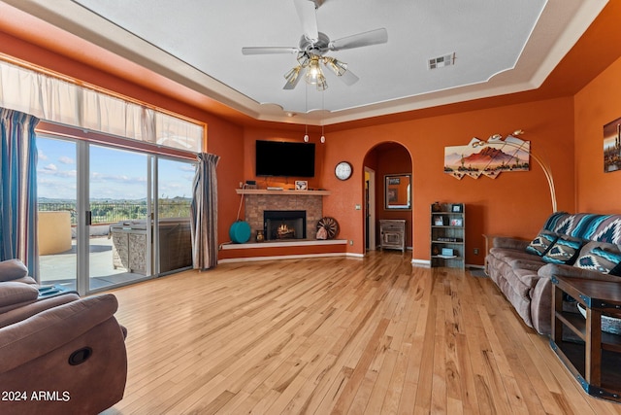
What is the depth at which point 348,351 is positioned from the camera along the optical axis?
2146 millimetres

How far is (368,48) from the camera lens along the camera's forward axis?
3172mm

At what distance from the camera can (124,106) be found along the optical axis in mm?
3758

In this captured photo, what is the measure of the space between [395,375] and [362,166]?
472 centimetres

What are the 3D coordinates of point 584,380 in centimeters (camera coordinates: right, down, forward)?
(182, 115, 168)

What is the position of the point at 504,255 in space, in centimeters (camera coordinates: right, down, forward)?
(261, 64, 342)

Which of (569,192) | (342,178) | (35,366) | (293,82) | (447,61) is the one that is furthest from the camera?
(342,178)

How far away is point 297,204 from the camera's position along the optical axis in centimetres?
629

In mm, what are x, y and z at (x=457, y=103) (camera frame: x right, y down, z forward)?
(2597, -1834, 4473)

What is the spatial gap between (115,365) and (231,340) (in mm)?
1004

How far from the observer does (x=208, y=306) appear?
3072 mm

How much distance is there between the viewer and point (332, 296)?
340cm

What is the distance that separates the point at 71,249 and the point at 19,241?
72cm

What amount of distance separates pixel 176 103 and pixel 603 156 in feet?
21.2

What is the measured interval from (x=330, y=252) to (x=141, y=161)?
4197 millimetres

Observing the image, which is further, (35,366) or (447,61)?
(447,61)

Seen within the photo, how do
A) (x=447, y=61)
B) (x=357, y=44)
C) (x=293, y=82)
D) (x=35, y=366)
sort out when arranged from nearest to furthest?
(x=35, y=366) < (x=357, y=44) < (x=293, y=82) < (x=447, y=61)

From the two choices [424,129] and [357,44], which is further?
[424,129]

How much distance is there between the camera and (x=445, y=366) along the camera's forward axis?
76.4 inches

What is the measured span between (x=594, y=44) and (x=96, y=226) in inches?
254

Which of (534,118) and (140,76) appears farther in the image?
(534,118)

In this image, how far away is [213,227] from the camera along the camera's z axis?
4938 mm

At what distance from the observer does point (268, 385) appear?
174 centimetres
